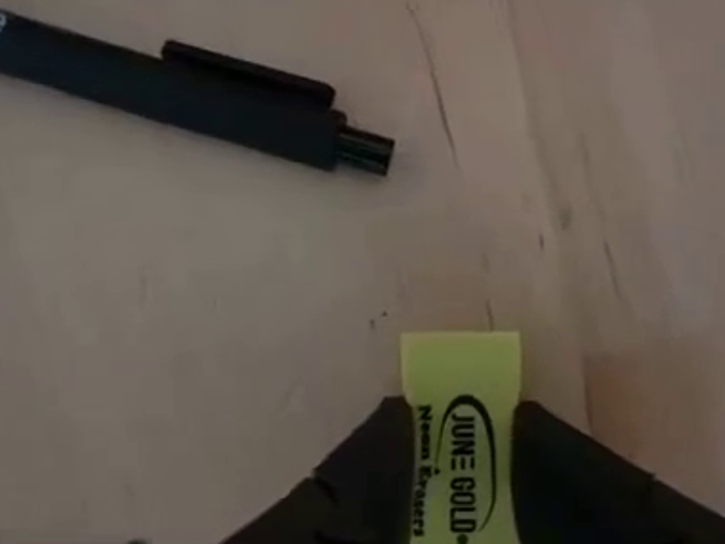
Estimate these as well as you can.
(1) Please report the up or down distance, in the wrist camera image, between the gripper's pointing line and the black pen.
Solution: Up: 0.057 m.
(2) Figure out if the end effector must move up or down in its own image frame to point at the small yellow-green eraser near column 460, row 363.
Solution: Up.
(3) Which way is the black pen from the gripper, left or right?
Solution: Left.
